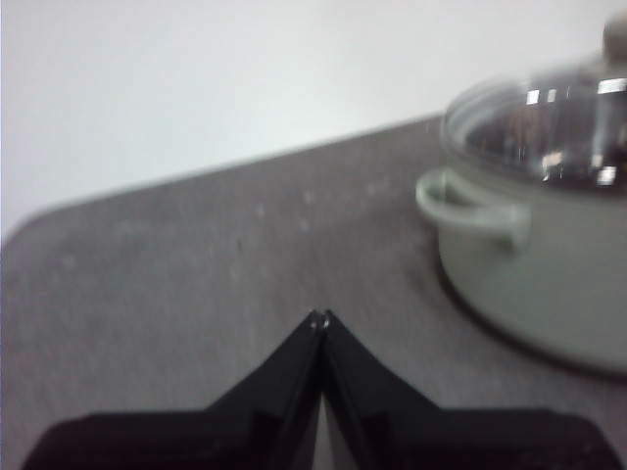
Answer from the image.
The z-distance from the camera to the surface at (408, 46) is 0.708 metres.
The depth offset of the surface at (259, 284) relative to the surface at (486, 285) is 0.143 metres.
The surface at (26, 192) has a depth from the camera of 0.701 metres.
The 3D distance between the surface at (259, 284) and the surface at (408, 46) comes to 0.487 metres.
The range offset of the surface at (567, 57) beyond the surface at (11, 233) is 0.116 metres.
The distance between the camera and the surface at (423, 393) comes out to 0.294 metres.
